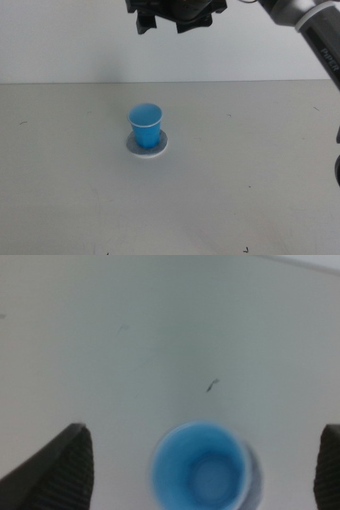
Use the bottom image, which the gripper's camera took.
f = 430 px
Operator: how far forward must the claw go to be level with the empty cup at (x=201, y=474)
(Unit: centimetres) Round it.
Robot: 19
